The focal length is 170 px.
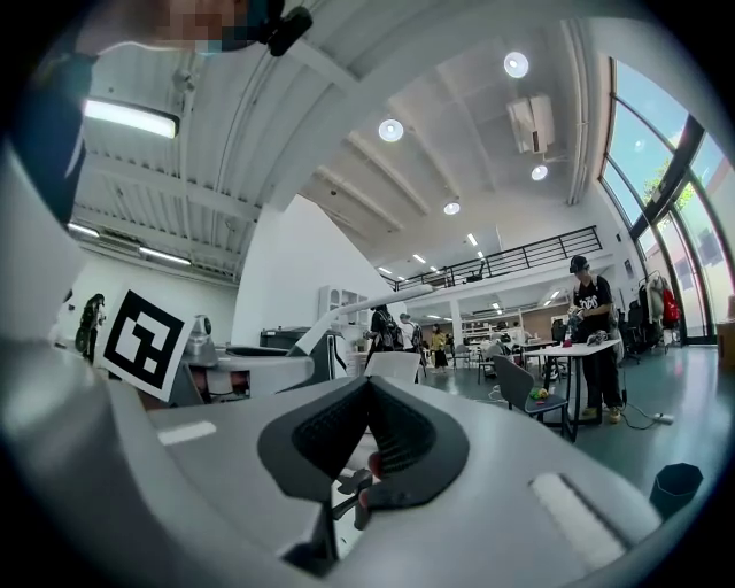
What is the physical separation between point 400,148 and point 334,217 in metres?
3.490

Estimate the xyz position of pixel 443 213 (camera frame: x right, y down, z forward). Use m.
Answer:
(2.772, -2.923, 5.951)

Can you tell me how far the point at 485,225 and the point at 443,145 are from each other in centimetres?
288.6

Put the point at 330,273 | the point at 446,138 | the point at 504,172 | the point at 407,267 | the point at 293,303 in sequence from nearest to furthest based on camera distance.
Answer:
the point at 293,303 < the point at 330,273 < the point at 446,138 < the point at 504,172 < the point at 407,267

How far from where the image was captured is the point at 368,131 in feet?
11.847

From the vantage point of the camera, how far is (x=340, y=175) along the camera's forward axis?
486.1cm

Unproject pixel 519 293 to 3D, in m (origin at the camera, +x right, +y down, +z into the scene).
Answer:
(4.821, 0.103, 4.586)

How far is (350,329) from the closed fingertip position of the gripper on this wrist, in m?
3.047

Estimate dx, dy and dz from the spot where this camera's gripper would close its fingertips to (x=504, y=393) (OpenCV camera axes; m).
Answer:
(1.051, 0.750, 0.922)

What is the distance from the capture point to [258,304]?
144.9cm

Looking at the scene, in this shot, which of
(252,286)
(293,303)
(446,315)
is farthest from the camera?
(446,315)

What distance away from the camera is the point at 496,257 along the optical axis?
4811mm

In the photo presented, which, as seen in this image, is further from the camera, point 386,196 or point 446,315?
point 446,315

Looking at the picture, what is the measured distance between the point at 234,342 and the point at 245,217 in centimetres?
151.2

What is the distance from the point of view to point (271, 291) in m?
2.235

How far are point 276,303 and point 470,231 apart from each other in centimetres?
612.9

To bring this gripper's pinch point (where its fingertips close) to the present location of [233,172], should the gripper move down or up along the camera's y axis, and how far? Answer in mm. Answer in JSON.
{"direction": "up", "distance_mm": 1311}

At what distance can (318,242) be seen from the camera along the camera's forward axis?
3.074m

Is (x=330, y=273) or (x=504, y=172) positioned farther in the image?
(x=504, y=172)

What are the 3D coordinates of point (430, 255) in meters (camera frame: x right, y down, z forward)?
(2.612, -1.526, 7.294)

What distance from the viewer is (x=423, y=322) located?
6.865 metres

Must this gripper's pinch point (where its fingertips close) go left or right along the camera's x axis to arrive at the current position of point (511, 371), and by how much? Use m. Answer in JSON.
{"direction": "right", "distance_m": 0.969}

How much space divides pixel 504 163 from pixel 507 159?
16.8 centimetres

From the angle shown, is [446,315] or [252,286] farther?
[446,315]

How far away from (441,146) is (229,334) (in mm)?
7406

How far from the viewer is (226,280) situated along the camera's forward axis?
141.07 inches

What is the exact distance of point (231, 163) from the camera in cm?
123.8
